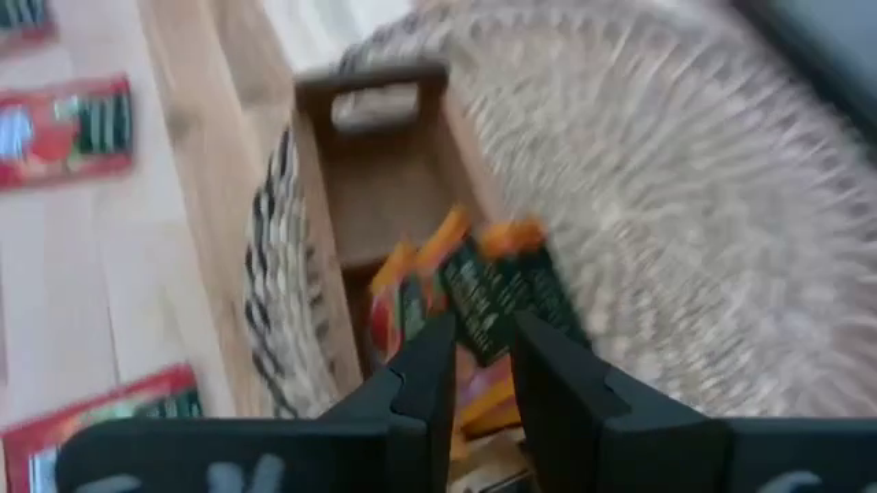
Q: Give the horizontal offset in the image from the fingertips to the wooden divided tray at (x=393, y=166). (Unit: mm)
A: Left by 35 mm.
Q: Along the approach direction, how far must the gripper still advance to reach the wooden divided tray? (Unit: mm)
A: Roughly 141 mm.
